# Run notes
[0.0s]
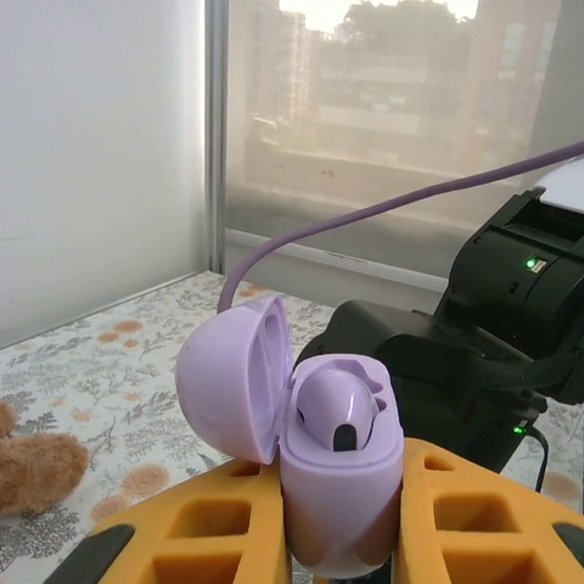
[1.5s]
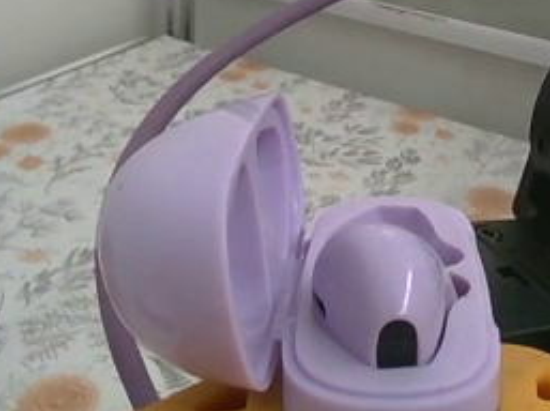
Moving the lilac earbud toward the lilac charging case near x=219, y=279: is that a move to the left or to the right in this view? Left
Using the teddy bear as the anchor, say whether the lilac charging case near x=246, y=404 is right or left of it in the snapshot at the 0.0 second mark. Right
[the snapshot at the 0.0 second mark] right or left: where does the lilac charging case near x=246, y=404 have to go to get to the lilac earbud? Right
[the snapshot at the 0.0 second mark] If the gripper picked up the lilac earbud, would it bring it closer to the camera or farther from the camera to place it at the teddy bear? Farther
